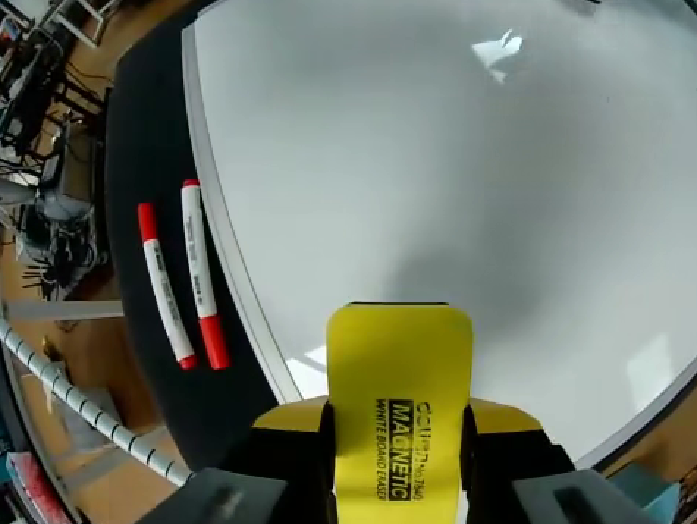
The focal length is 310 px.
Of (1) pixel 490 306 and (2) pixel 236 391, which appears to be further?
(2) pixel 236 391

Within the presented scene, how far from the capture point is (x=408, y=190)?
19.0 cm

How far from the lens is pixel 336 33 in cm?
21.5

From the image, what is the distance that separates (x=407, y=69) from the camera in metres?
0.200

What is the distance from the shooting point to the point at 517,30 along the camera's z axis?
0.188 m

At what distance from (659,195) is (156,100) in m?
0.485

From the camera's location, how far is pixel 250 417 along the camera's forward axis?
19.9 centimetres

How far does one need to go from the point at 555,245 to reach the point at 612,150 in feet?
0.349

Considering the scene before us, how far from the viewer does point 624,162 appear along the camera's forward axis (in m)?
0.163

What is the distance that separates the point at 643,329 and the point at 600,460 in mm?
113

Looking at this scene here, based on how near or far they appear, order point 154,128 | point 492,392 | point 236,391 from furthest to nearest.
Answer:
1. point 154,128
2. point 236,391
3. point 492,392

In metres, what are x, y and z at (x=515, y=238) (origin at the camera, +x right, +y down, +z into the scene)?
(0.105, -0.016, 0.175)

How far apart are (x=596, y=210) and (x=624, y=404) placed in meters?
0.155

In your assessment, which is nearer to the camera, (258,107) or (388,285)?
(388,285)

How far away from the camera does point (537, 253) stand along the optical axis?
172 millimetres

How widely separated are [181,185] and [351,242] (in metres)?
0.156

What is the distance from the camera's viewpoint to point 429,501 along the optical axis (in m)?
0.081

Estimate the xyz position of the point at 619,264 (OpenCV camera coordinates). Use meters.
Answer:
(0.193, 0.001, 0.159)

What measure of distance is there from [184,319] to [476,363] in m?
0.214

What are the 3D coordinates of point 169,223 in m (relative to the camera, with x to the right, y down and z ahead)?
(-0.150, -0.032, 0.226)

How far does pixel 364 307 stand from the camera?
98 millimetres

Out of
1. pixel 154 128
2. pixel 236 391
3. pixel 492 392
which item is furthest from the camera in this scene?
pixel 154 128

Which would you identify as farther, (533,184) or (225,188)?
(225,188)
